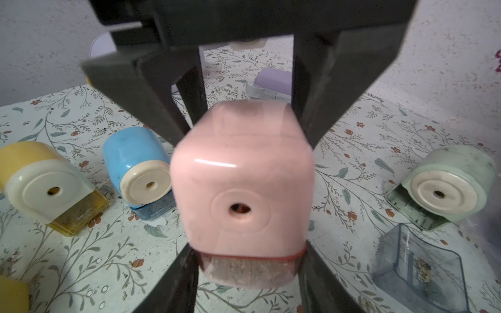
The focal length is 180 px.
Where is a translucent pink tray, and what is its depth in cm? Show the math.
Pixel: (247, 271)
Edges: (202, 271), (298, 268)
Apparent span = sqrt((298 - 202)^2 + (271 - 268)^2) = 96 px
Actual span: about 4.6 cm
Depth = focal length * actual span / apparent span = 180 * 4.6 / 96 = 8.6 cm
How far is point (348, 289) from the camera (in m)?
0.18
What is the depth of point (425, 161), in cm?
19.7
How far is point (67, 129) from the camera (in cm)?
30.7
